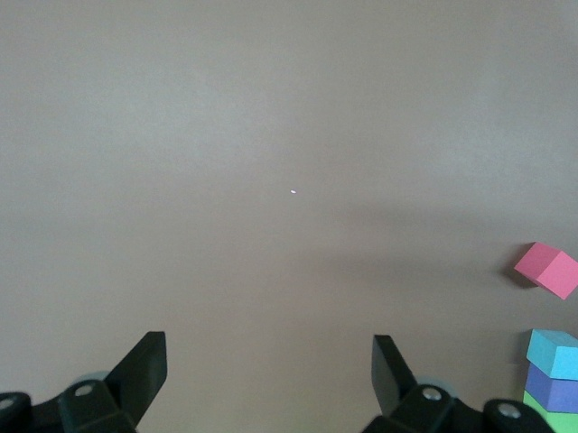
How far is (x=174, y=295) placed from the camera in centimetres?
63.0

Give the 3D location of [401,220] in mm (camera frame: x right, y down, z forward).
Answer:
(190, 0, 607)

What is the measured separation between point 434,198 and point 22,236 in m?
0.728

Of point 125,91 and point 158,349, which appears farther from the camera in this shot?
point 125,91

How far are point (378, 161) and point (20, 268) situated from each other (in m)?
0.664

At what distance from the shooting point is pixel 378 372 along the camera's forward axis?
0.144 m

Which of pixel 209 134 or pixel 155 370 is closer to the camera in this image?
pixel 155 370

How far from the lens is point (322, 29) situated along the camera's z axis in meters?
0.560

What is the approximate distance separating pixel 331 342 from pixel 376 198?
274 mm

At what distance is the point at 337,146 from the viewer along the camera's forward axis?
0.588 meters

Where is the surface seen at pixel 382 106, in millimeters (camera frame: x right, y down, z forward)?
(150, -188, 578)

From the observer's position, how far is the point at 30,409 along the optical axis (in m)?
0.101

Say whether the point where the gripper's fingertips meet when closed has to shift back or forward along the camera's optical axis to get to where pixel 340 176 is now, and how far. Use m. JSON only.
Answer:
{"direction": "forward", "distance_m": 0.432}

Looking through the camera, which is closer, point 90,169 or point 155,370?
point 155,370

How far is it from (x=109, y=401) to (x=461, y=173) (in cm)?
61.2

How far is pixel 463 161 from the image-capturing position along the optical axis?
0.590 metres

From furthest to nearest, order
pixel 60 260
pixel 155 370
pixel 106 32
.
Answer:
pixel 60 260, pixel 106 32, pixel 155 370

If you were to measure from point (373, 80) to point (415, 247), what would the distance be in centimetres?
29.3

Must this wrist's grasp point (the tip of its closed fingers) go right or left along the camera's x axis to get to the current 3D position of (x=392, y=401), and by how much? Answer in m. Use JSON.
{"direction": "right", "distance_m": 0.046}

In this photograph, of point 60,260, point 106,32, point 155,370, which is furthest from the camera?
point 60,260

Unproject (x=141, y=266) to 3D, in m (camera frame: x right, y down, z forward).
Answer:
(-0.269, 0.083, 0.623)

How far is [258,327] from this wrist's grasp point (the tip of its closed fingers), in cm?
49.4

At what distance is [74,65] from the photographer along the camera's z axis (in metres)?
0.571

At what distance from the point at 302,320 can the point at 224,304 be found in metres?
0.144

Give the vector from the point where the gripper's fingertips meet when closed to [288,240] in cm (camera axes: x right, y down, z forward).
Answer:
(0.5, -2.7, 44.9)

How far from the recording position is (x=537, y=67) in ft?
1.857

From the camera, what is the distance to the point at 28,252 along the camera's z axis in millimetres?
620
